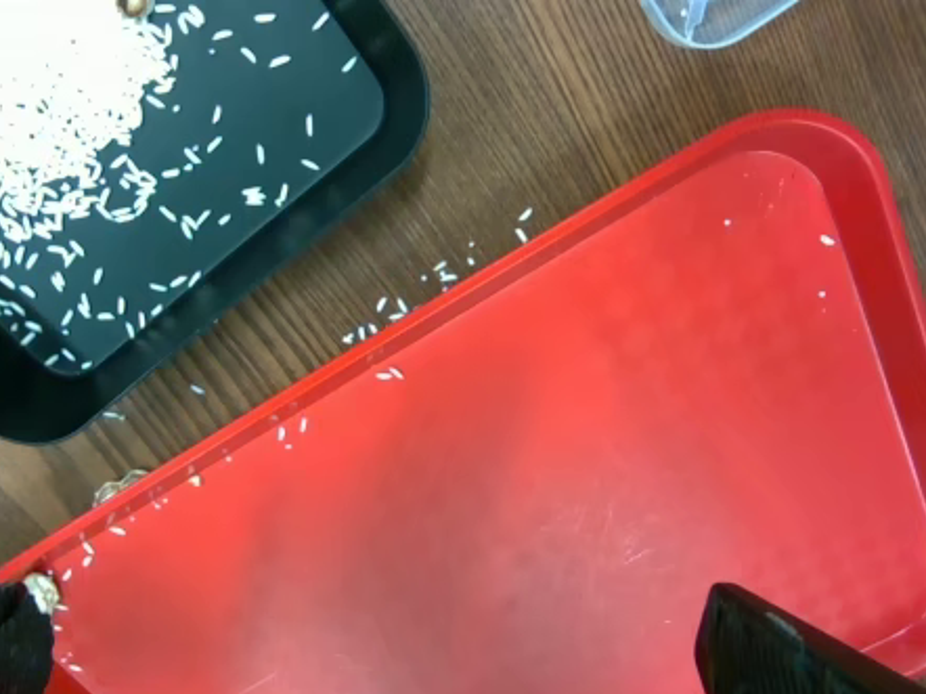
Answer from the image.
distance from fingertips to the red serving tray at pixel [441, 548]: 215 mm
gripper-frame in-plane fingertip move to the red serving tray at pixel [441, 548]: 30 mm to the right and 130 mm down
